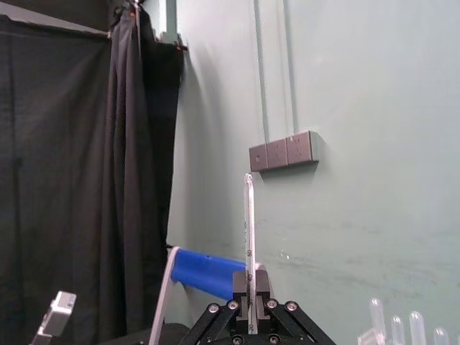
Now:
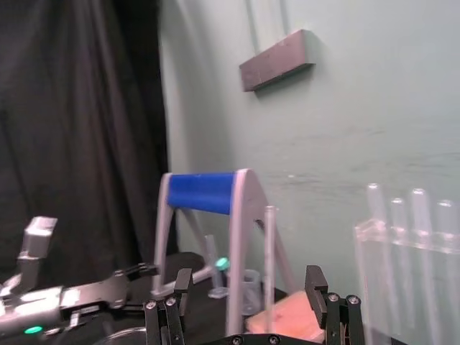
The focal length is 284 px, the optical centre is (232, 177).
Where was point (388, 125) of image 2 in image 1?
[383, 227]
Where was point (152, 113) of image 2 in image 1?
[158, 176]
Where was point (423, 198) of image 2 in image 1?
[420, 321]
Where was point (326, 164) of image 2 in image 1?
[323, 253]
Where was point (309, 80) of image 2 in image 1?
[313, 173]
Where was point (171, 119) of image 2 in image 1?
[174, 181]
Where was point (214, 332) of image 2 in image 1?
out of view
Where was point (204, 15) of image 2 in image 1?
[221, 98]
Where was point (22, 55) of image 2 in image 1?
[50, 111]
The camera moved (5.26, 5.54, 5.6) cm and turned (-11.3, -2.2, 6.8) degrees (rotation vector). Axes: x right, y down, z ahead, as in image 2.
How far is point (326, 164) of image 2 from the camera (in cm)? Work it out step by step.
In image 1: (323, 253)
Lens distortion: small
Corrected for the turn = (323, 253) rotated by (11.3, 2.2, -6.8) degrees = (337, 184)
Parallax in y = 184 - 164 = 20 px
Pixels from centre = 184 - 177 = 7 px
Depth = (focal length * move down - pixels from centre * move ahead) / parallax = (284 * 5.54 - 7 * 5.6) / 20 = (1573.36 - 39.2) / 20 = 1534.16 / 20 = 76.7 cm
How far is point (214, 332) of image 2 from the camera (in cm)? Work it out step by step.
In image 1: out of view, so can't triangulate
Depth by eye ~ 49.3 cm
